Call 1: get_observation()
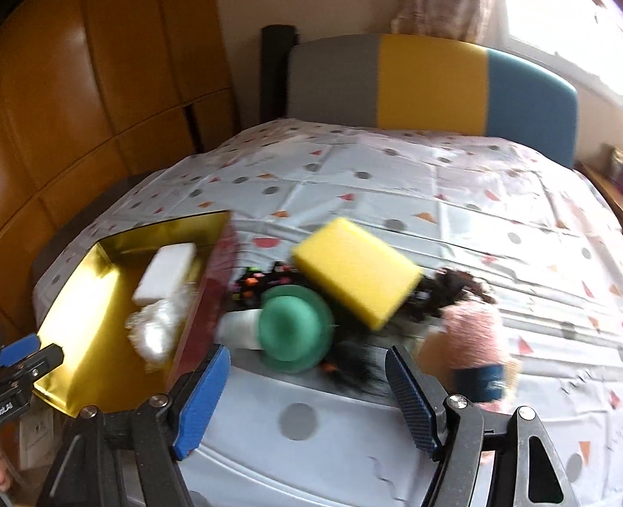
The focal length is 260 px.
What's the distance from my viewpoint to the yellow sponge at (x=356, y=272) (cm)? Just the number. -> 21.8
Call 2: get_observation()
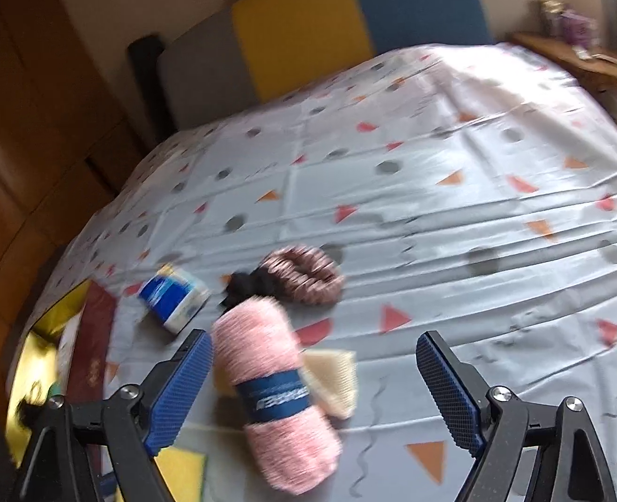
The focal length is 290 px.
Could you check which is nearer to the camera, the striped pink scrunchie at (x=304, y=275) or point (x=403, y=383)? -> point (x=403, y=383)
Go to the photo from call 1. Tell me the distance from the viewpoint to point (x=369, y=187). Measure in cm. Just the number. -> 44.1
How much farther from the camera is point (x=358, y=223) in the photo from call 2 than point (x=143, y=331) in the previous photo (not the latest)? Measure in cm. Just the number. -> 9.2
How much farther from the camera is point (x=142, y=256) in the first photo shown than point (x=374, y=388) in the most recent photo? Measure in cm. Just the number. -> 18.5
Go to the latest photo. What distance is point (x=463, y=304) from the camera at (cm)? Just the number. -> 19.1
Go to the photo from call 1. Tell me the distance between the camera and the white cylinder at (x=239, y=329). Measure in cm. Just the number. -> 21.0
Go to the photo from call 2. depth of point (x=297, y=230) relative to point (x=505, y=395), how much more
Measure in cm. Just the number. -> 24.3
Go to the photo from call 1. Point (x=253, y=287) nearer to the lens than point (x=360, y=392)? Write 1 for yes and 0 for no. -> 0
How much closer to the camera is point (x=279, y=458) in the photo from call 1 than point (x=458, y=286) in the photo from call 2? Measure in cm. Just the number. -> 5.1
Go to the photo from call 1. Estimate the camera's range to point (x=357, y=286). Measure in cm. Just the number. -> 20.9
